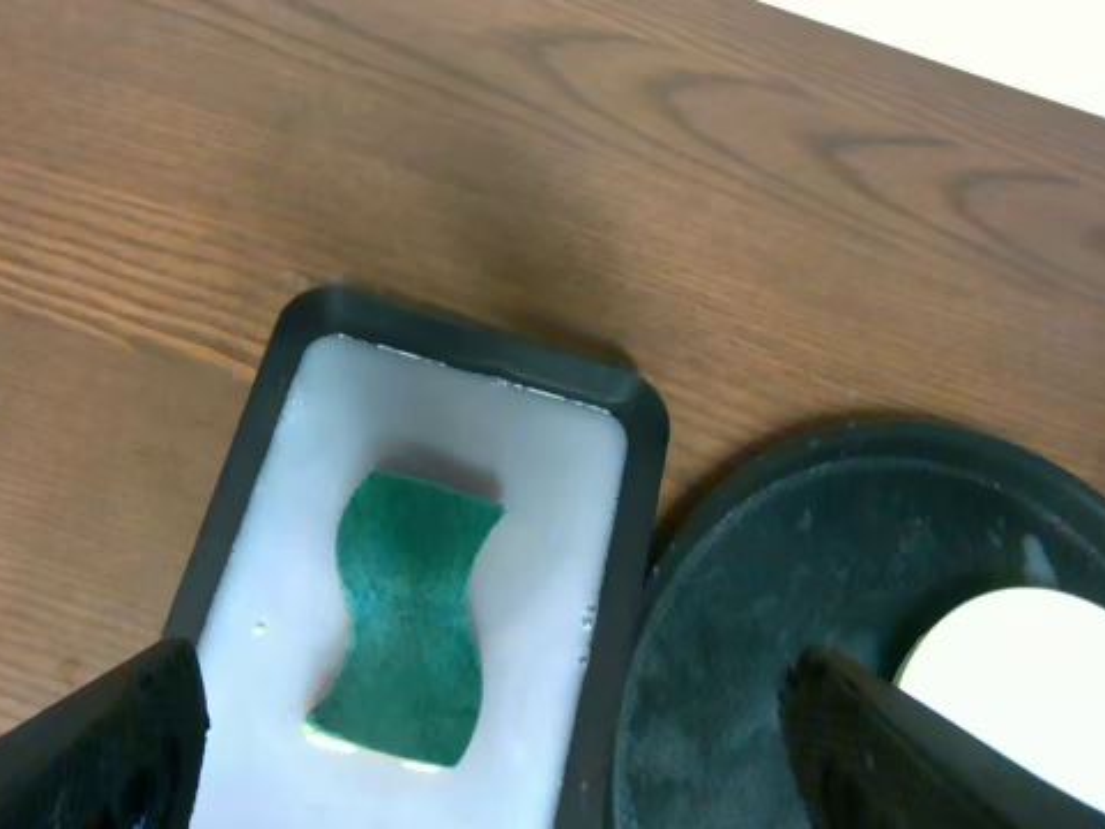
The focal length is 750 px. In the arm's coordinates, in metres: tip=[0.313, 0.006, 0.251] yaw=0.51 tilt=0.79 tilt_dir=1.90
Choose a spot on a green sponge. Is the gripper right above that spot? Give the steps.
Green sponge: at (401, 705)
Where the gripper would land: (394, 668)
Gap right in the picture ≈ 0.003 m
Gap up in the picture ≈ -0.014 m
Picture right, in the arm's axes = (cos(yaw), sin(yaw)) = (cos(0.51), sin(0.51)) = (0.873, 0.488)
Picture up, in the arm's axes = (-sin(yaw), cos(yaw)) = (-0.488, 0.873)
Move = gap right * picture right + gap up * picture up = 0.003 * (0.873, 0.488) + (-0.014) * (-0.488, 0.873) = (0.009, -0.011) m
Target = tip + move = (0.313, 0.006) + (0.009, -0.011) = (0.322, -0.005) m
Length of the move = sqrt(0.009^2 + (-0.011)^2) = 0.014 m
Lined up (within 0.02 m)? 0.014 < 0.02, so yes
